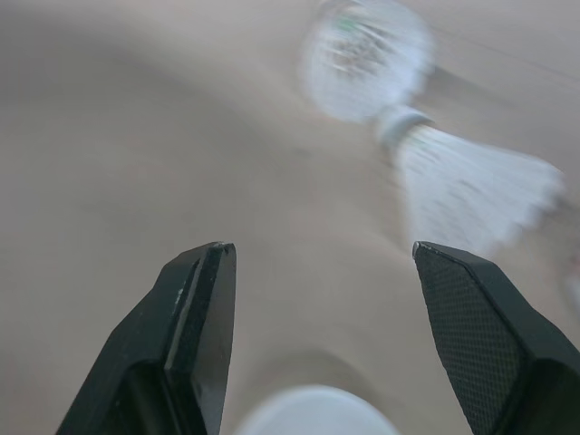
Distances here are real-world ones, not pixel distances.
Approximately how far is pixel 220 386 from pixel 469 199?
0.495 feet

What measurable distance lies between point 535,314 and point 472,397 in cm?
2.2

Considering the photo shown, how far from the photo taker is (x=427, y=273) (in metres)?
0.095

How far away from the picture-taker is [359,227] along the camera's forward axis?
0.535 ft

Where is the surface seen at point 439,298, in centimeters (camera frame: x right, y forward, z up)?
(3.7, 8.7, -1.9)

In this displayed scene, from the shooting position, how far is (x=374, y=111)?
20.6 cm

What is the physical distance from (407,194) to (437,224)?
0.068 ft

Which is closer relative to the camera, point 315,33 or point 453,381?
point 453,381

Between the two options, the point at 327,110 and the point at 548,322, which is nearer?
the point at 548,322

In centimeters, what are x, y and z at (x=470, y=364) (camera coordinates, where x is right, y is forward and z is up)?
(3.7, 7.3, -3.0)

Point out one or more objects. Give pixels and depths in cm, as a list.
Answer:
- lid [317, 412]: 11.8 cm
- shuttlecocks [470, 186]: 17.8 cm

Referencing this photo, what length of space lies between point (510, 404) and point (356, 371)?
0.069 meters

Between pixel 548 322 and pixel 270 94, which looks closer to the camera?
pixel 548 322

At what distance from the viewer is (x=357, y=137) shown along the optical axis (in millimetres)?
196

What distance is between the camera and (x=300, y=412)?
11.8 centimetres

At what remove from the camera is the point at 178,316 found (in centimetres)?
6.3

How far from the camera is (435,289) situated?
0.090 m

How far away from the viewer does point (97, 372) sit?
0.188 feet
